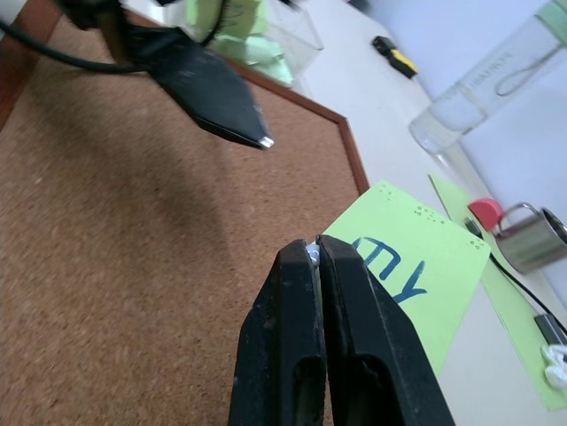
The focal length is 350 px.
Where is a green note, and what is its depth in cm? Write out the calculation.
Position in the image: (428, 261)
Edge pixels: (368, 191), (463, 312)
Apparent size = sqrt((463 - 368)^2 + (312 - 191)^2) = 154 px
Real size: about 5.8 cm
Distance from the camera = focal length * real size / apparent size = 350 * 5.8 / 154 = 13.2 cm
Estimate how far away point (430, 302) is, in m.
0.113
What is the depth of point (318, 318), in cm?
6.5
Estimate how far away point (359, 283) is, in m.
0.073
